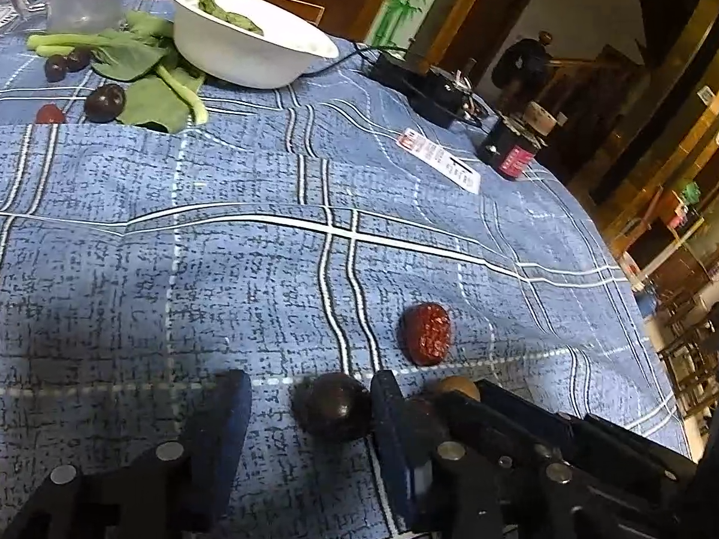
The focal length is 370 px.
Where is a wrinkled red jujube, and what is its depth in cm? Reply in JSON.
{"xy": [425, 332], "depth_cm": 15.4}
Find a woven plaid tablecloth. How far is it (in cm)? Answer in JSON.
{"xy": [133, 253], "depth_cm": 11.9}
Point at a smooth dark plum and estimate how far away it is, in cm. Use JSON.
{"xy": [335, 406], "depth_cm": 11.8}
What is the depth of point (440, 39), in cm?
89.8
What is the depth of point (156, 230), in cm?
13.2
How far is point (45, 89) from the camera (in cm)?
18.3
